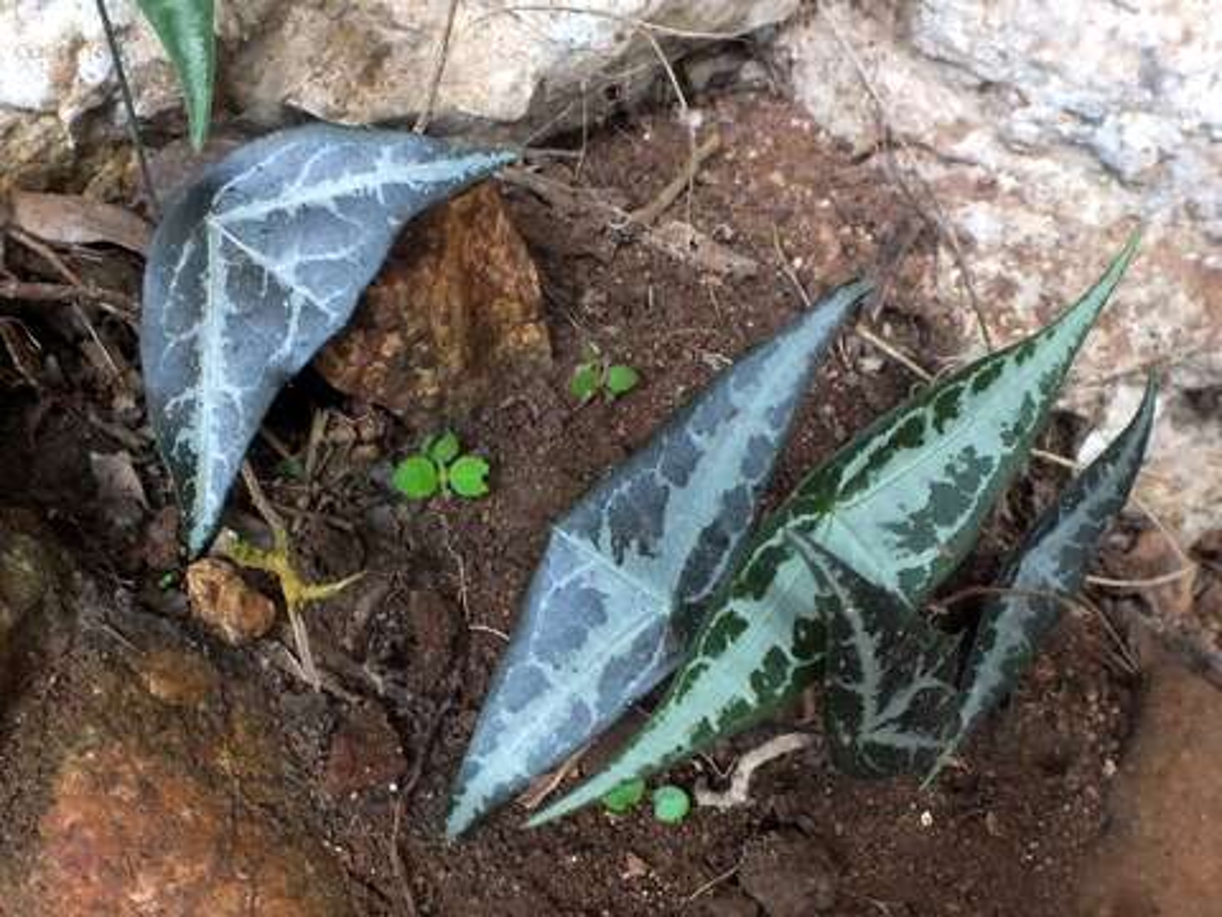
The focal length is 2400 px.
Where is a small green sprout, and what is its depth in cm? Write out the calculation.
Position in the image: (441, 472)
Endpoints: (395, 472), (487, 469)
Size in the image = √((487 - 395)² + (472 - 469)²) = 92 px
Actual size ≈ 1.6 cm
Depth = focal length × actual size / size in the image = 2400 × 1.6 / 92 = 41.7 cm
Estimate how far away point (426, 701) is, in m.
0.396
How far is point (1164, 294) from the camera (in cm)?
42.7
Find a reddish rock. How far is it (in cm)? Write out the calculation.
Position in the image: (444, 314)
Endpoints: (370, 401), (515, 230)
Size in the image = √((515 - 370)² + (401 - 230)²) = 224 px
Actual size ≈ 3.8 cm
Depth = focal length × actual size / size in the image = 2400 × 3.8 / 224 = 40.7 cm
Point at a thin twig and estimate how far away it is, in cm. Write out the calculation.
Position in the image: (749, 767)
Endpoints: (703, 806), (810, 734)
Size in the image = √((810 - 703)² + (806 - 734)²) = 129 px
Actual size ≈ 2.1 cm
Depth = focal length × actual size / size in the image = 2400 × 2.1 / 129 = 39.1 cm
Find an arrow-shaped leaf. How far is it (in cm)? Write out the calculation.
Position in the image: (869, 531)
Endpoints: (533, 821), (1134, 245)
Size in the image = √((1134 - 533)² + (821 - 245)²) = 832 px
Actual size ≈ 12.3 cm
Depth = focal length × actual size / size in the image = 2400 × 12.3 / 832 = 35.5 cm
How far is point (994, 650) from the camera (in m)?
0.392
